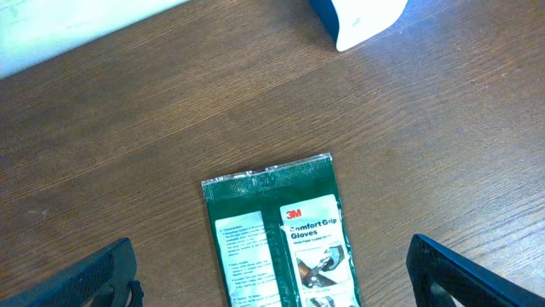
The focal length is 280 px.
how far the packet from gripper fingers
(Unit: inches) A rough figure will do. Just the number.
8
